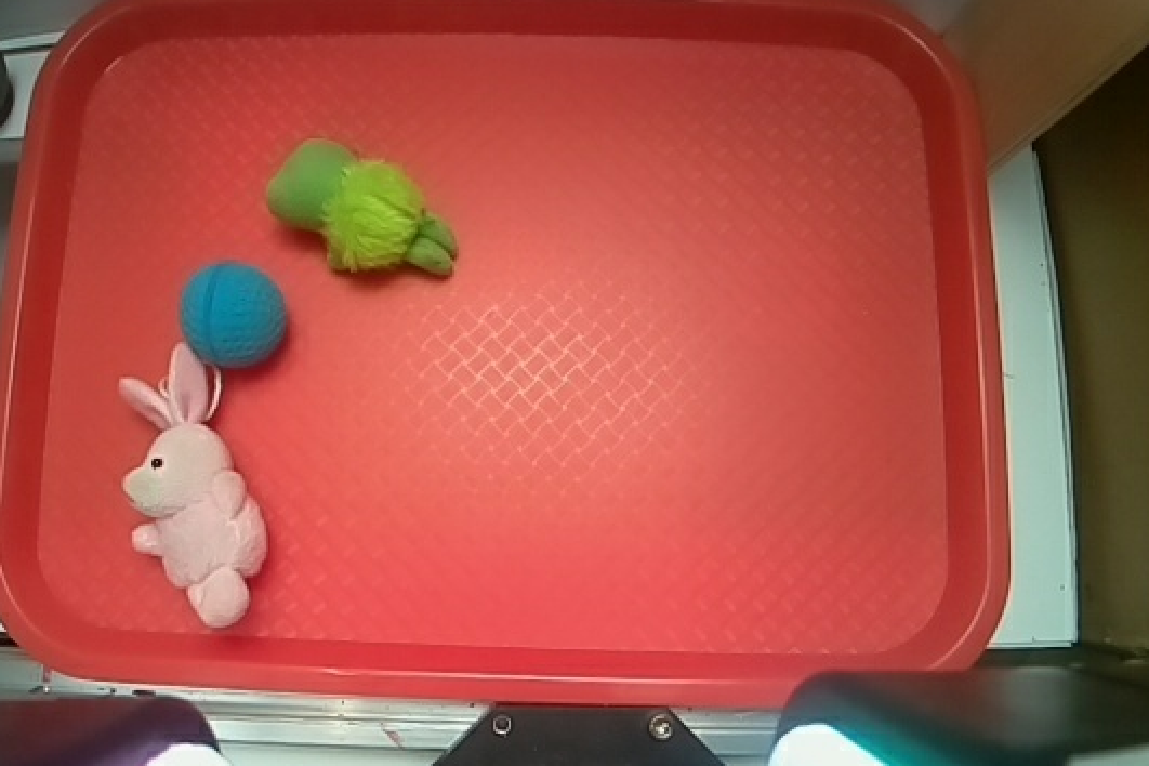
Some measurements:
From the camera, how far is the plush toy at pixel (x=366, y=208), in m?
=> 0.297 metres.
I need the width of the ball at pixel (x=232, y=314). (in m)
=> 0.043 metres.
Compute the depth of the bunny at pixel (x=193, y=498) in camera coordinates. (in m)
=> 0.286 metres.
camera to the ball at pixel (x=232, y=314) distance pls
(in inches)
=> 11.5 inches.
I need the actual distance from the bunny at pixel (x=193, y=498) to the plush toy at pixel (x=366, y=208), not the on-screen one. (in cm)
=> 14.0 centimetres.
